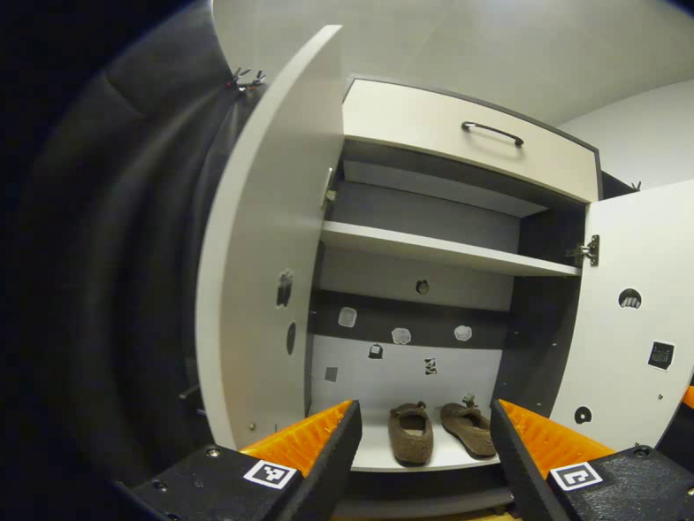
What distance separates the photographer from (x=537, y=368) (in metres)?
0.45

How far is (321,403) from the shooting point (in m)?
0.62

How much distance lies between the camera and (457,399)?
2.052 ft

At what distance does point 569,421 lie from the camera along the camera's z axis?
0.997 feet

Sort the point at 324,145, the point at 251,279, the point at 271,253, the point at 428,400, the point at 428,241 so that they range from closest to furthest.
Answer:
1. the point at 251,279
2. the point at 271,253
3. the point at 324,145
4. the point at 428,241
5. the point at 428,400

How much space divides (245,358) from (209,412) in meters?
0.05

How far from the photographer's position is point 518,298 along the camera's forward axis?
59.6 centimetres

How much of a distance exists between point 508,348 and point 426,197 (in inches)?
18.81

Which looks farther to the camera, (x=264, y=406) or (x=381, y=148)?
(x=381, y=148)

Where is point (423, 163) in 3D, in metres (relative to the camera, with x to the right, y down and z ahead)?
(0.120, -0.189, 0.441)

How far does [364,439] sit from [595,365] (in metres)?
0.48

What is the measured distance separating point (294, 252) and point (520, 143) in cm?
41.6

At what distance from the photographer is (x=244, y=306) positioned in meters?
0.17

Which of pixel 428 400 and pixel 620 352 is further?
pixel 428 400

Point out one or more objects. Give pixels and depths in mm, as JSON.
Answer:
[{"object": "shoe cabinet", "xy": [465, 142], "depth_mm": 396}]

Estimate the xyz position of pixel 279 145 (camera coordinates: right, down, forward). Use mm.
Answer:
(-49, -84, 171)

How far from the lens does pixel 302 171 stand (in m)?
0.24

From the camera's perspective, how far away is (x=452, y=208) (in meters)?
0.65
